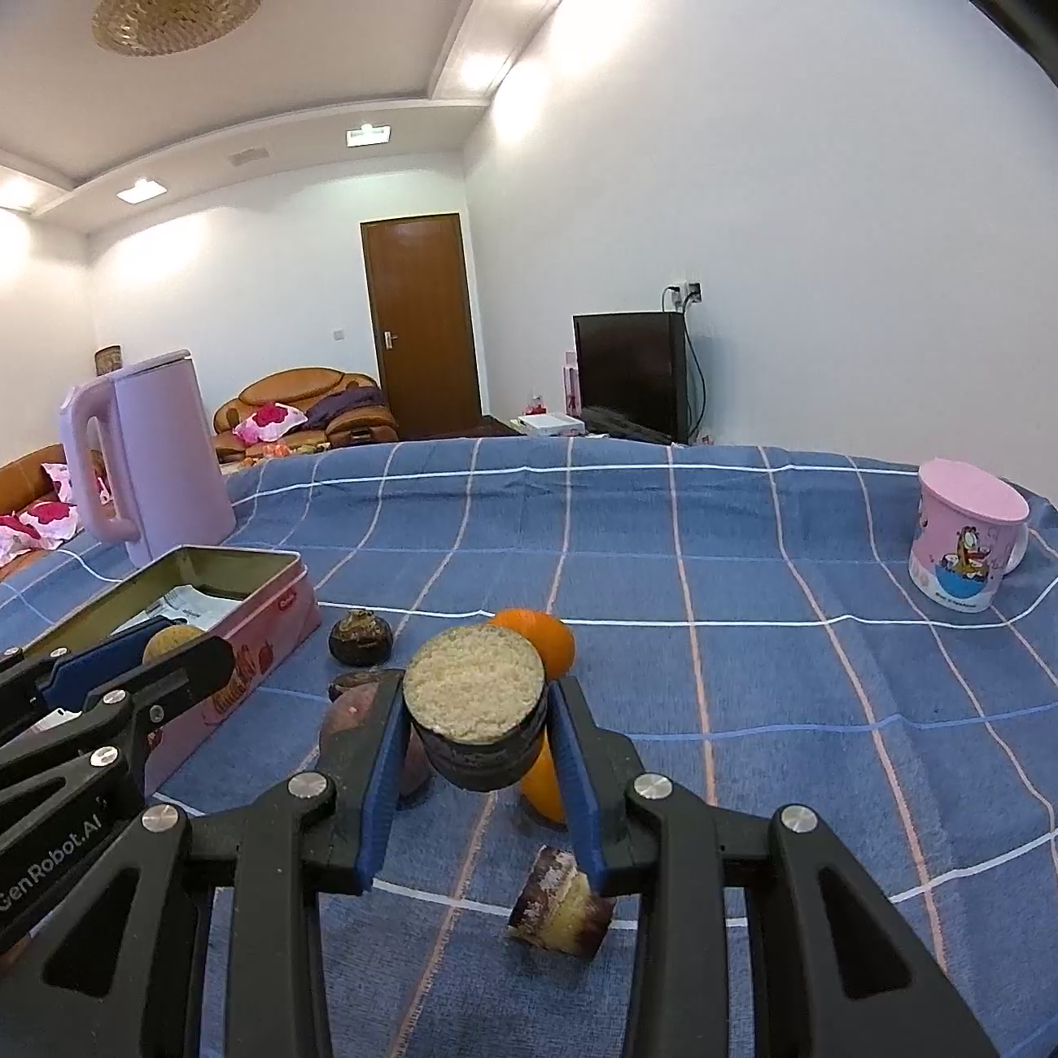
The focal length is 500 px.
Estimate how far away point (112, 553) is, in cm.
48.0
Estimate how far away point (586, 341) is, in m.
1.97
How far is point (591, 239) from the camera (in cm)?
195.8
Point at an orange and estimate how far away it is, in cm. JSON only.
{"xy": [548, 633], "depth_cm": 23.2}
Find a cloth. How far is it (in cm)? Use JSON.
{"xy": [824, 662], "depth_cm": 22.0}
